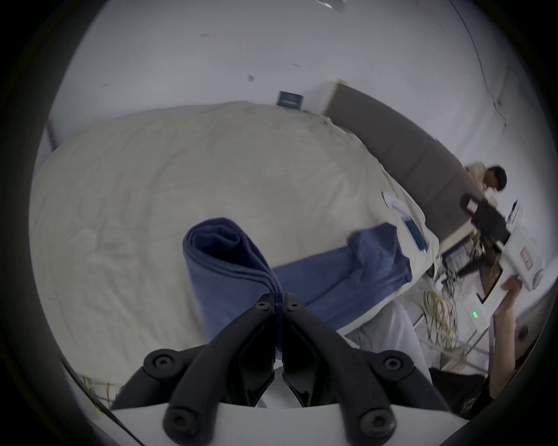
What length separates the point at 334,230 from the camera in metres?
0.39

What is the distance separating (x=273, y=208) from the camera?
381 mm

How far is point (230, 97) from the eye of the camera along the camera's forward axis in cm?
82.3

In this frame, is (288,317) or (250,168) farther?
(250,168)

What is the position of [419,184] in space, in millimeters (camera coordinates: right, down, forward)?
(586, -163, 516)

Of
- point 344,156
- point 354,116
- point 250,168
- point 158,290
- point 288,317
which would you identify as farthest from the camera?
point 354,116

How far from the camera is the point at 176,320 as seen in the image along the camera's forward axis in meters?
0.20

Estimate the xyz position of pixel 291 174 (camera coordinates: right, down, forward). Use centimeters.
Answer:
(3.6, -14.6, 47.0)

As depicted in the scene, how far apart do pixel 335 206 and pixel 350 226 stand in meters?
0.07

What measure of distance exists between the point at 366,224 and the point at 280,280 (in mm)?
310

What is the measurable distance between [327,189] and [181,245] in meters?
0.41

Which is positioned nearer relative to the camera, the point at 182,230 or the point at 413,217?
the point at 182,230

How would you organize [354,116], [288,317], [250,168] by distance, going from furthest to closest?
[354,116] → [250,168] → [288,317]

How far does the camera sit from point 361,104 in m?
0.71

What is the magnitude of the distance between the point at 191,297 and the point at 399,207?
2.276 feet

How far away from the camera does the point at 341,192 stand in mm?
480

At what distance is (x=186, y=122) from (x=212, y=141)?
229mm

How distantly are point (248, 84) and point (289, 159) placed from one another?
2.516 feet

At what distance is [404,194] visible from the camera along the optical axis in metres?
0.56

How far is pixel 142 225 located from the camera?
10.30 inches

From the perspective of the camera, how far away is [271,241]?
0.33m

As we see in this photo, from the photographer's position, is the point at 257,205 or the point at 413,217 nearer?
the point at 257,205

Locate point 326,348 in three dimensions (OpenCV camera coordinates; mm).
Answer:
(19, 51, 53)
